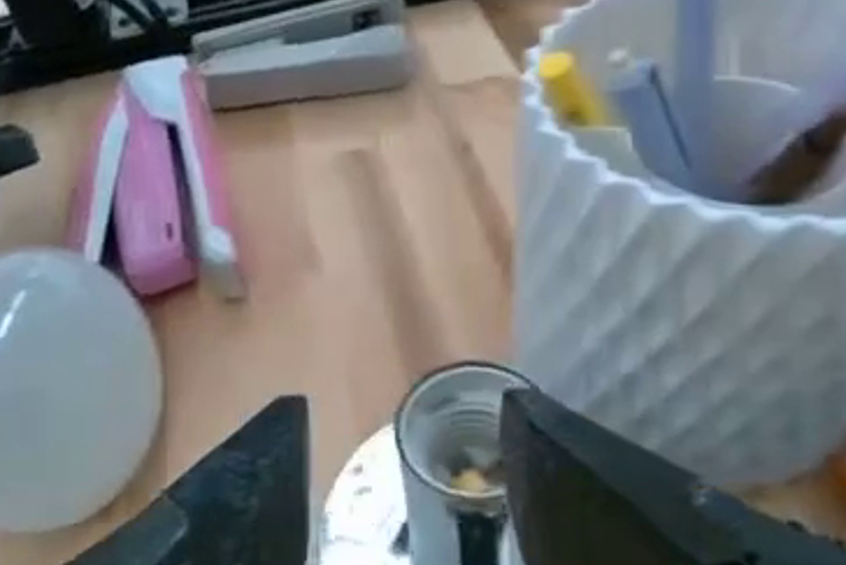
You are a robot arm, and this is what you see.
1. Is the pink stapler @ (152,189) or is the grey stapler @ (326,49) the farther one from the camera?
I think the grey stapler.
